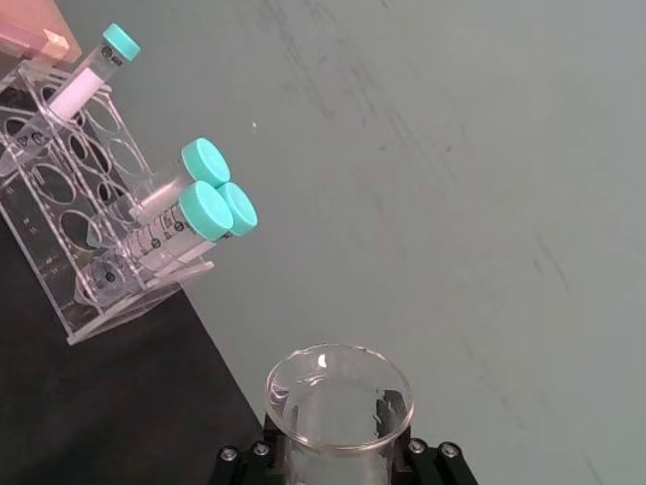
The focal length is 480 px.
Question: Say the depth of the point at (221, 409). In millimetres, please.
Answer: 379 mm

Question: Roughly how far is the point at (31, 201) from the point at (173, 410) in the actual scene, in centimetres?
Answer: 17.3 cm

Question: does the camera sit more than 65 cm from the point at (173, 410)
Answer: no

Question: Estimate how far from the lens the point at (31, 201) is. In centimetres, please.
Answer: 29.3 cm

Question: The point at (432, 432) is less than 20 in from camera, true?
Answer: no

